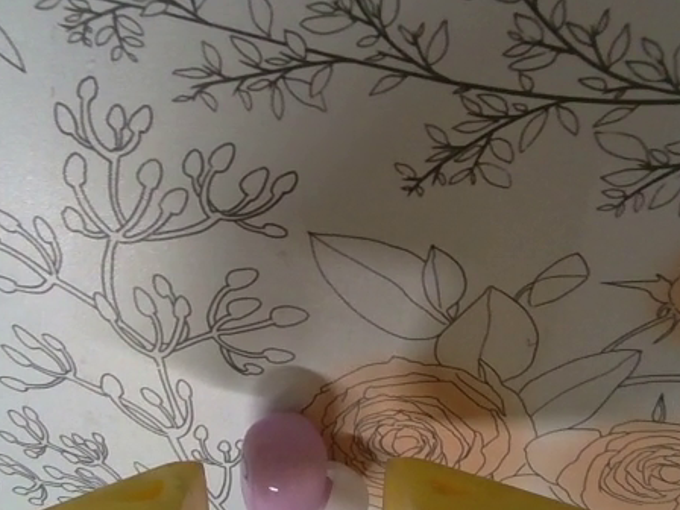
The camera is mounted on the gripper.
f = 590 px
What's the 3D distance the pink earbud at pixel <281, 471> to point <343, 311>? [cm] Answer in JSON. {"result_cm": 2.9}
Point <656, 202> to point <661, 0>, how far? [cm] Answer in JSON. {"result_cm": 2.5}
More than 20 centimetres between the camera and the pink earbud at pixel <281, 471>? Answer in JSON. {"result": false}
